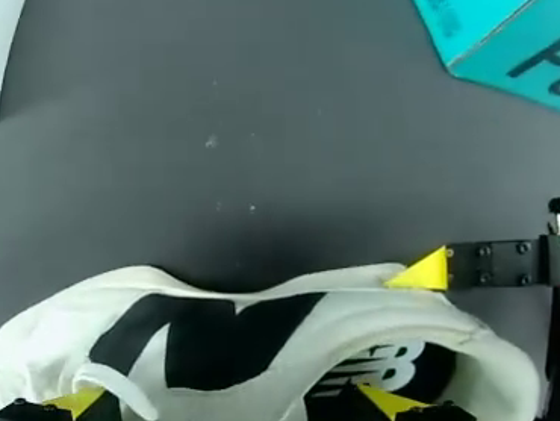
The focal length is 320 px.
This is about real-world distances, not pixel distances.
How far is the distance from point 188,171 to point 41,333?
0.12m

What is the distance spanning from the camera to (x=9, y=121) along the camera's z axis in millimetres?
173

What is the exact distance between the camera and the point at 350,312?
0.392 ft

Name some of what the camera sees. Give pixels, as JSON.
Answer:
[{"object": "shoe", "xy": [208, 382]}]

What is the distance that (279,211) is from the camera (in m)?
0.19

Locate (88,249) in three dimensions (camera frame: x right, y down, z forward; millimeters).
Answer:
(-117, 20, 171)

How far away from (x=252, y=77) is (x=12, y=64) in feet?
0.67

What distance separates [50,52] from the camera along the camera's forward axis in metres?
0.18

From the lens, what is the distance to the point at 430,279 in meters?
0.13

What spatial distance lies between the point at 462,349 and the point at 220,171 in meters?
0.16

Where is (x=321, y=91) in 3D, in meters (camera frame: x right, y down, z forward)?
(0.029, -0.080, 0.204)

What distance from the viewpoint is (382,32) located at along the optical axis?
8.64 inches

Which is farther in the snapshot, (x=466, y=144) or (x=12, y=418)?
(x=466, y=144)

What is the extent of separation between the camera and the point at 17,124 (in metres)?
0.17

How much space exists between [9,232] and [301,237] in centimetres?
20.0

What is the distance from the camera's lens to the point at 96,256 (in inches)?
6.72

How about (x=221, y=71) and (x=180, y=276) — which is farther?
(x=221, y=71)

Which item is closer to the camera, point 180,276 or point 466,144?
point 180,276
